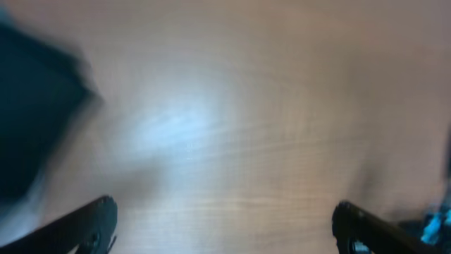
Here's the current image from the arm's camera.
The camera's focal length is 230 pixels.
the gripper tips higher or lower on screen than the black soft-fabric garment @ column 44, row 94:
lower
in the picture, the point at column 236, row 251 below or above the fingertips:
below
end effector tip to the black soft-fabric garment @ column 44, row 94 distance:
11in
